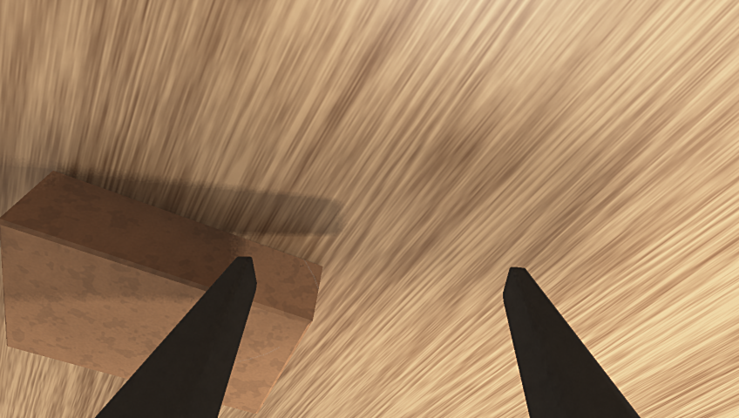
Check whether the box at (138, 284) sits less than 1.5 inches away from the jaw tips.
Answer: nope
Tell me the gap between the fingertips and point (45, 92). Give it in inches.
Answer: Right now, point (45, 92) is 3.3 inches from the gripper tips.
Say whether the arm needs to shift left or right to align with point (712, 16).
Answer: Relative to my fingers, point (712, 16) is on my right.
What's the along-axis gap between the gripper tips and point (712, 16)? Give it in inches.
Answer: In the pointing direction, the distance still to close between the jaws and point (712, 16) is 0.7 inches.
